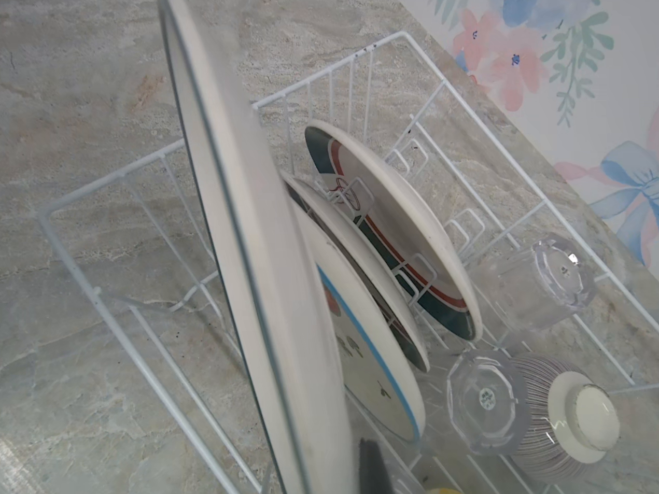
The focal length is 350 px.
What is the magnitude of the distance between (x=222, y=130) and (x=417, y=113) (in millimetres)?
455

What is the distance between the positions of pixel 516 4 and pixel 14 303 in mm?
610

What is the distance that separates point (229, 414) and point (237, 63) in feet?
1.184

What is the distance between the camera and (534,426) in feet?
0.911

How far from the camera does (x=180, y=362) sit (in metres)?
0.299

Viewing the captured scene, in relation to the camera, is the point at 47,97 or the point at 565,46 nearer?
the point at 47,97

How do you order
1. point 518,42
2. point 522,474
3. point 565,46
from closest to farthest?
point 522,474 → point 565,46 → point 518,42

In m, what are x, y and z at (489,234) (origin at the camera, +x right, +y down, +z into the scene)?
(0.202, -0.014, 0.432)

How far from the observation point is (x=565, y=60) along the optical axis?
435mm

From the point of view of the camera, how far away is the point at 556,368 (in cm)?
30.9

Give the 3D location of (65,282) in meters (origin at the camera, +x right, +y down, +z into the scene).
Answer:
(-0.219, 0.028, 0.302)

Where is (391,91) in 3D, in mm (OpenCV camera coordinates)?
(84, -196, 477)

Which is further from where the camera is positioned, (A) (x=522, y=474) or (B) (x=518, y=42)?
(B) (x=518, y=42)

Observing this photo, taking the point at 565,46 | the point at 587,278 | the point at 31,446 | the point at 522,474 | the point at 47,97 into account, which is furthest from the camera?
the point at 565,46

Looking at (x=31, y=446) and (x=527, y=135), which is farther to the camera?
(x=527, y=135)

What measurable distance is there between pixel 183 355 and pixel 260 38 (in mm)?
364

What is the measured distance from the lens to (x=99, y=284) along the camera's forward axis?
0.306 metres

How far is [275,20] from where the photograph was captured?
1.540 ft

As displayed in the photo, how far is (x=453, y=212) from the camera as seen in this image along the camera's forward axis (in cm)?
42.8

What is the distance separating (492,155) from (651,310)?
0.968ft

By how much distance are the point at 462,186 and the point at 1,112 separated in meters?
0.486

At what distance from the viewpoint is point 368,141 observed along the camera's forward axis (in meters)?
0.437

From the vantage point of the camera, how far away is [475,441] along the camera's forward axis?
0.722 feet
